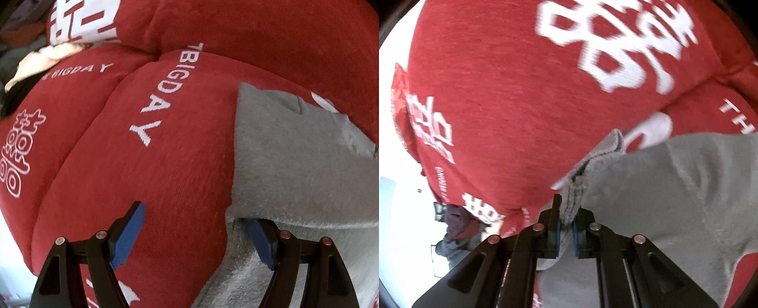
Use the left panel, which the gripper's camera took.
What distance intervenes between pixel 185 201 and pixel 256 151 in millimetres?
74

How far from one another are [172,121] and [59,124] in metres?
0.204

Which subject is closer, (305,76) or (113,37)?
(305,76)

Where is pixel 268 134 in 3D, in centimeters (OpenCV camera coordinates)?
(7.6, -1.9, 13.7)

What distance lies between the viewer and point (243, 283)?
8.5cm

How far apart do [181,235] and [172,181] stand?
48 mm

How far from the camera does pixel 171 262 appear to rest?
0.104 meters

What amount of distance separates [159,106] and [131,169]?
0.277ft

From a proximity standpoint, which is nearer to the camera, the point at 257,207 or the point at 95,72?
the point at 257,207

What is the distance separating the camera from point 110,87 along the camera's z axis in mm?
242

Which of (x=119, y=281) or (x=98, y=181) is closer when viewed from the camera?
(x=119, y=281)

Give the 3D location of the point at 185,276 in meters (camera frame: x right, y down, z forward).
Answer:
(-0.003, 0.098, 0.098)

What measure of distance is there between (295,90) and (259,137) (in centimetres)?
14.6

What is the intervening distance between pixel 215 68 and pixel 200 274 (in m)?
0.266

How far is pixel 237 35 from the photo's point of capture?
18.2 cm

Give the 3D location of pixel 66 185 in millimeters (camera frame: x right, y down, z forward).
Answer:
(-155, 37, 149)

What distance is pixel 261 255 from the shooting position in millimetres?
68

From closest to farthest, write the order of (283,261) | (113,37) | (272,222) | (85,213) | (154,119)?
1. (283,261)
2. (272,222)
3. (85,213)
4. (154,119)
5. (113,37)

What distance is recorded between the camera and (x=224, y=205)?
0.125 metres

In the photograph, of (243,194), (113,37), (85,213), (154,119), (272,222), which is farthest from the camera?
(113,37)

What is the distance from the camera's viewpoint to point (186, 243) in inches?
4.39

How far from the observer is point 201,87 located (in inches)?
7.82

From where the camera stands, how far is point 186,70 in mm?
224
